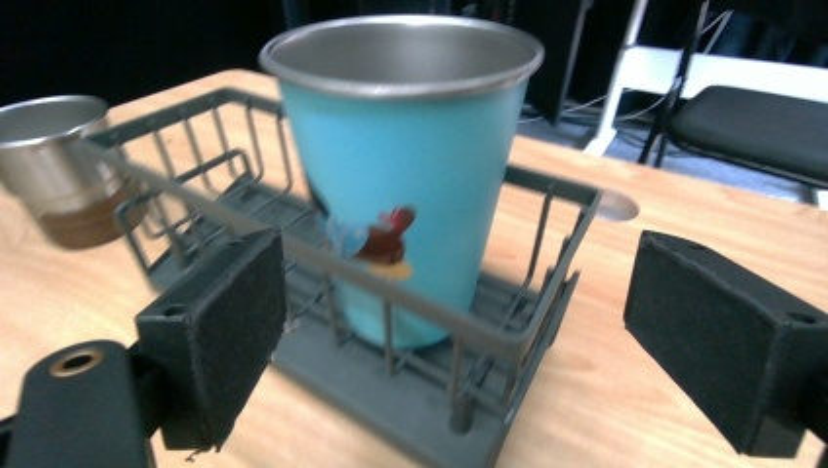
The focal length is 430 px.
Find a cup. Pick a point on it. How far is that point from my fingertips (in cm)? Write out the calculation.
Where the fingertips would meet: pixel (446, 258), depth ≈ 11.2 cm
Cup: pixel (420, 182), depth ≈ 12.0 cm
Forward = object depth - fingertip depth = 12.0 - 11.2 = 0.8 cm
Right of the fingertips ≈ -0.7 cm
Down from the fingertips ≈ -2.1 cm
Distance = sqrt(forward^2 + right^2 + down^2) = sqrt(0.8^2 + (-0.7)^2 + (-2.1)^2) = 2.4 cm
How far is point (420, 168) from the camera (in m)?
0.117
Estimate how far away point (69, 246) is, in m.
0.296
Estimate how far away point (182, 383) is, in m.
0.062
